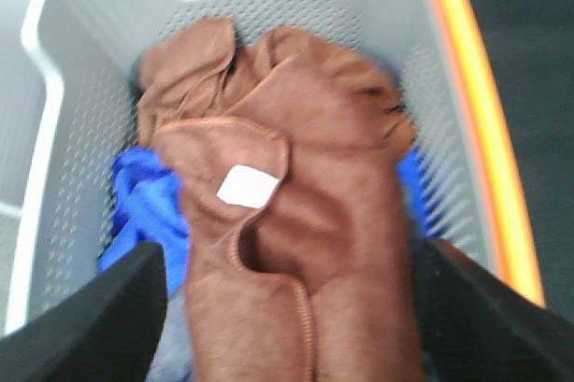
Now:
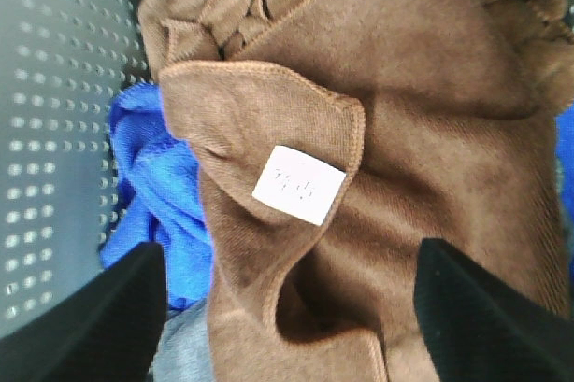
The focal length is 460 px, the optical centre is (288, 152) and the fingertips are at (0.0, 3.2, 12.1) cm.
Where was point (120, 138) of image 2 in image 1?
[121, 177]
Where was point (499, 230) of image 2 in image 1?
[369, 212]
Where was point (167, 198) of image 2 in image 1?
[156, 212]
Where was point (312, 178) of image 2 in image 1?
[256, 182]
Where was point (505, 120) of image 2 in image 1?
[366, 150]
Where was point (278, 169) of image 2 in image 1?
[234, 178]
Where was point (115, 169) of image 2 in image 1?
[111, 204]
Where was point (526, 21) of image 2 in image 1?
[373, 107]
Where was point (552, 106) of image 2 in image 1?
[395, 151]
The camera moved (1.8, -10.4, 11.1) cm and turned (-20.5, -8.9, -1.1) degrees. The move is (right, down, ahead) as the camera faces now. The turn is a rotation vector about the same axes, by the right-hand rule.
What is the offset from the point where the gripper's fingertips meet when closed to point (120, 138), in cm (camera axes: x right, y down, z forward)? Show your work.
In image 1: (121, 177)
Lens distortion: small
Without the rotation = (121, 177) rotated by (20.5, 8.9, 1.1) degrees = (194, 8)
Disparity in y = 8 − 138 = -130 px
Pixels from centre = 8 − 152 = -144 px
Depth = (focal length × move down − pixels from centre × move ahead) / disparity = (460 × (-10.4) − (-144) × 11.1) / (-130) = (-4784 − (-1598.4)) / (-130) = -3185.6 / (-130) = 24.5 cm
Right of the camera = (x − centre x) × depth / focal length = (120 − 288) × 24.5 / 460 = -8.9 cm
Down from the camera = (y − centre y) × depth / focal length = (138 − 152) × 24.5 / 460 = -0.7 cm
From the fingertips = (right, down, depth) − fingertips = (-8.9, -0.7, 24.5) − (0.0, 3.2, 12.1) = (-8.9, -3.9, 12.4) cm
Between the fingers? no
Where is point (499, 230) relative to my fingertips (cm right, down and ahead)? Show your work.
In image 1: (369, 212)
Lens distortion: small
Without the rotation = (369, 212) rotated by (20.5, 8.9, 1.1) degrees = (449, 46)
Disparity in y = 46 − 230 = -184 px
Pixels from centre = 46 − 152 = -106 px
Depth = (focal length × move down − pixels from centre × move ahead) / disparity = (460 × (-10.4) − (-106) × 11.1) / (-184) = (-4784 − (-1176.6)) / (-184) = -3607.4 / (-184) = 19.6 cm
Right of the camera = (x − centre x) × depth / focal length = (499 − 288) × 19.6 / 460 = 9.0 cm
Down from the camera = (y − centre y) × depth / focal length = (230 − 152) × 19.6 / 460 = 3.3 cm
From the fingertips = (right, down, depth) − fingertips = (9.0, 3.3, 19.6) − (0.0, 3.2, 12.1) = (9.0, 0.1, 7.5) cm
Between the fingers? no
